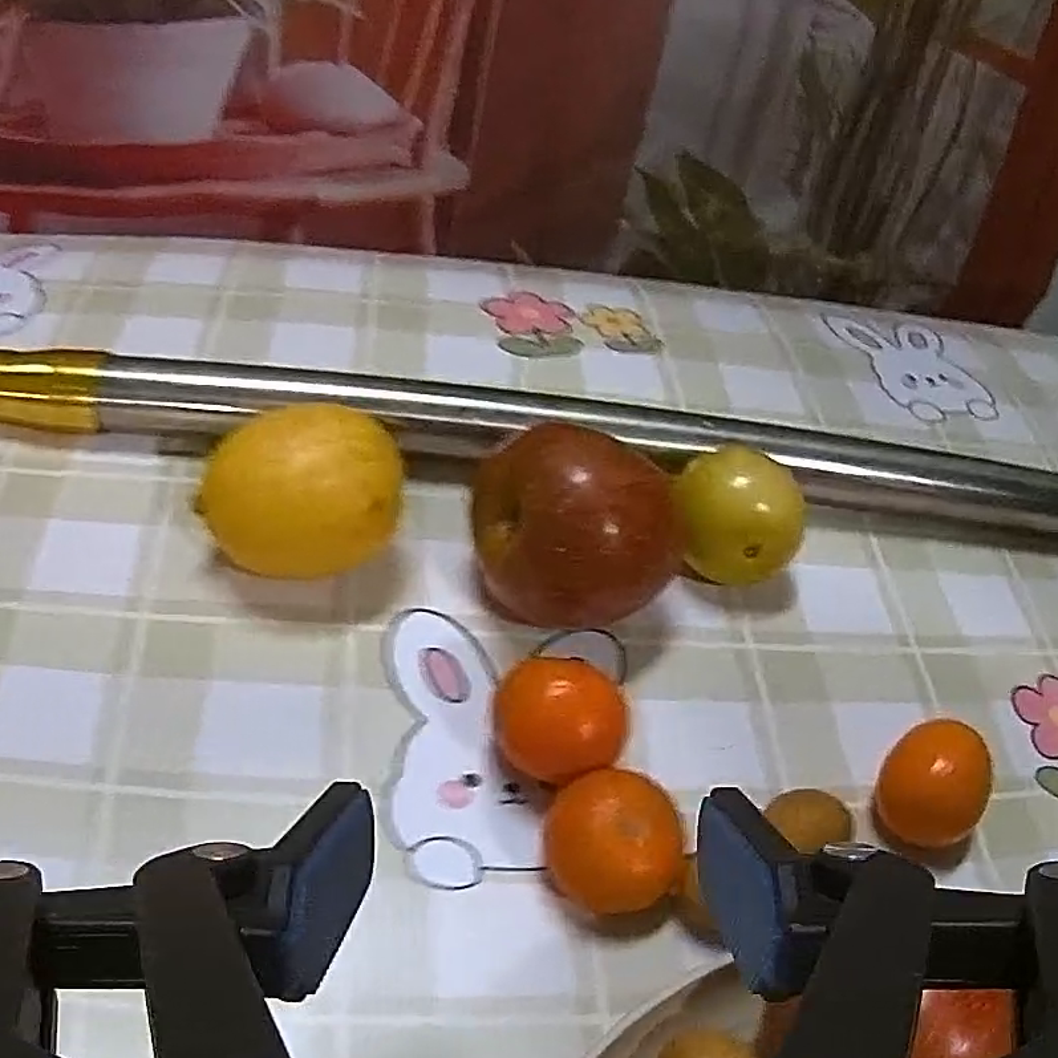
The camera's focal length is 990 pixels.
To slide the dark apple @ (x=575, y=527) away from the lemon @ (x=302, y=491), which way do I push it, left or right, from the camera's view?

right

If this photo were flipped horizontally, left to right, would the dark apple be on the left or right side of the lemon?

left

